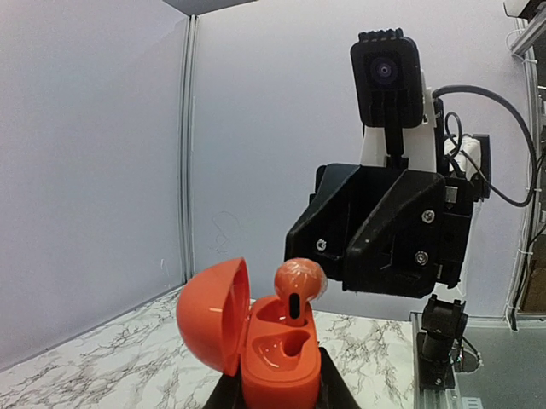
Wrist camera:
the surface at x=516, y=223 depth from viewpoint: 55.7 centimetres
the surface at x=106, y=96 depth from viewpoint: 61.1 centimetres
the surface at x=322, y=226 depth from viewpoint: 12.5 centimetres
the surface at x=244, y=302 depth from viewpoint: 8.8 centimetres
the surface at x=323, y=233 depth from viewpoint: 13.6 centimetres
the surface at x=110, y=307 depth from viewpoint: 66.0 centimetres
